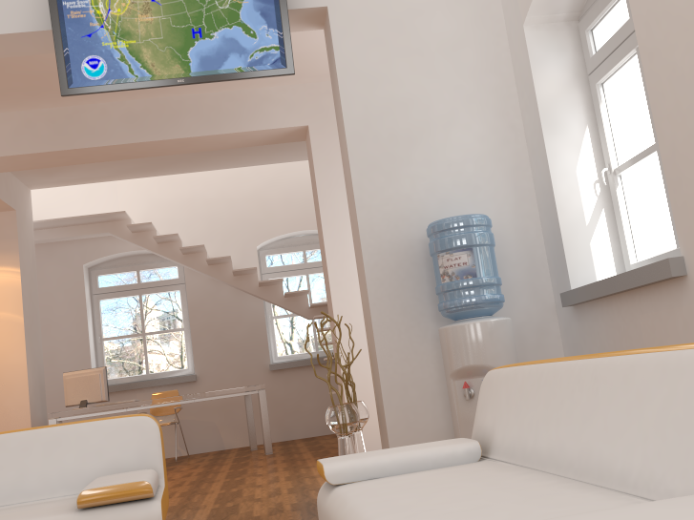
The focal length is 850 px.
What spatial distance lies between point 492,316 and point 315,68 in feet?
11.4

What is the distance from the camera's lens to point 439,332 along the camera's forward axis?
4.77 m

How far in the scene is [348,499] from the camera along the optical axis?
2.42m

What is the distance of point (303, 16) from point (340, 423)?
2554mm

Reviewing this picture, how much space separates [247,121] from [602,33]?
3.54 m

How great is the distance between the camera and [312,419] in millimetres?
11181

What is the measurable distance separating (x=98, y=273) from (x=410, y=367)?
298 inches

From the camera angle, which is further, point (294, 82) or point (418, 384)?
point (294, 82)

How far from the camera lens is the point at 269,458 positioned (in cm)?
867

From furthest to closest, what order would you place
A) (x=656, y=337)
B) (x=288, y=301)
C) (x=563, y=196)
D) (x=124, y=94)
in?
(x=288, y=301)
(x=124, y=94)
(x=563, y=196)
(x=656, y=337)

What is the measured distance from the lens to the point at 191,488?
6.84m

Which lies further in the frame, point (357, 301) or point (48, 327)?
point (48, 327)

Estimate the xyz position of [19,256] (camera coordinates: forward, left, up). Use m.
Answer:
(9.27, 3.58, 0.04)

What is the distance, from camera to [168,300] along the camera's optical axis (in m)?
13.3

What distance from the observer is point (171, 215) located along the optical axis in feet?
37.4

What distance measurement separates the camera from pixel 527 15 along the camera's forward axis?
497cm

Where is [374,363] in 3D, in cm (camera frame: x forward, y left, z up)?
(509, -17, -62)

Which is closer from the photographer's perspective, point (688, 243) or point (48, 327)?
point (688, 243)

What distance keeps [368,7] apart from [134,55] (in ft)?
4.88

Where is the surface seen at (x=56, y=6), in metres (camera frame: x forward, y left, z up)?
(4.90, 1.70, 1.48)

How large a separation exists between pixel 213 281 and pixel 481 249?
7106 mm

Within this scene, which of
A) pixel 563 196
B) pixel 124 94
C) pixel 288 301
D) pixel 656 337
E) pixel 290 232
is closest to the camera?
pixel 656 337

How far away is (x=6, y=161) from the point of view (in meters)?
7.55
